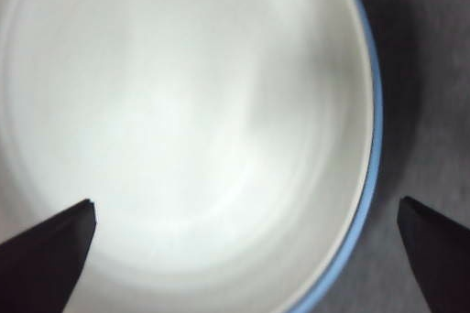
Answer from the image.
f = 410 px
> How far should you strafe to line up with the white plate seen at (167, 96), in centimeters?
left: 3.8
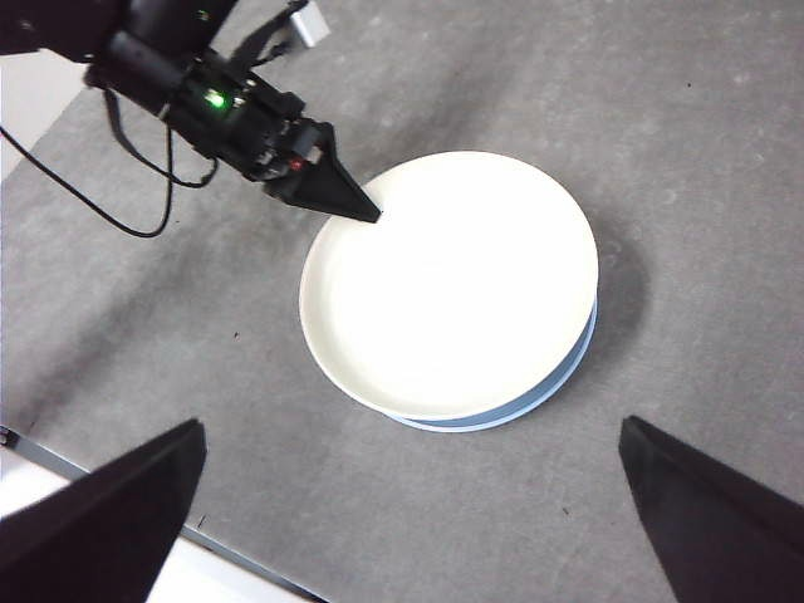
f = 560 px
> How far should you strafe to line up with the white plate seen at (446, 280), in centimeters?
right: 2.5
